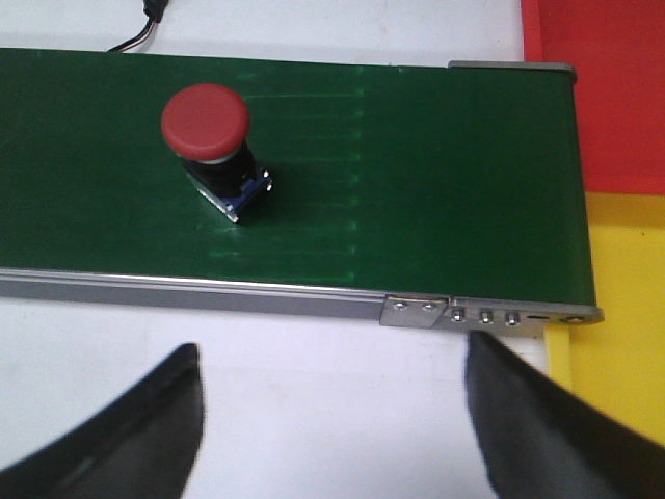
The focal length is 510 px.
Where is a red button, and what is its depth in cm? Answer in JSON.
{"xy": [206, 116], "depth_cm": 21.5}
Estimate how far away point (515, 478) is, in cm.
9.0
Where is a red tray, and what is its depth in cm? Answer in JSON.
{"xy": [613, 38], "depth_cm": 41.2}
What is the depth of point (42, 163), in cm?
30.3
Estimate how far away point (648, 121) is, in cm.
38.2
